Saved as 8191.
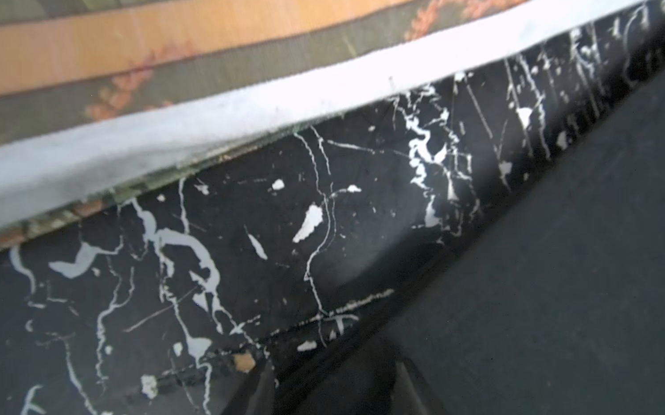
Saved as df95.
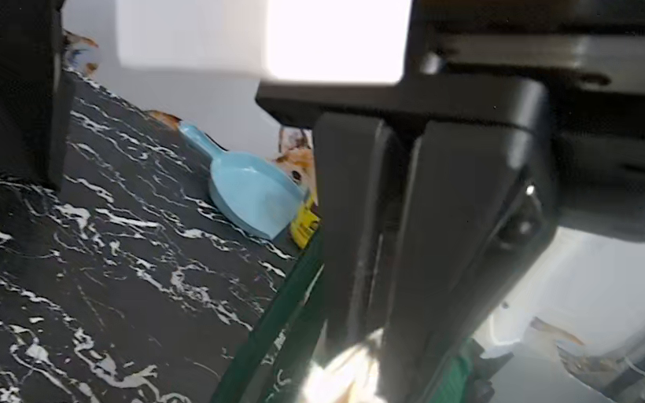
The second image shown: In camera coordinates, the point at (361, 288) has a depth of 13 cm.
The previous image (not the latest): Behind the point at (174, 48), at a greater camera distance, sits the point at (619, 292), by 3 cm.
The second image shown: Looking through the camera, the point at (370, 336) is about 13 cm away.
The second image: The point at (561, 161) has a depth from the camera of 14 cm.
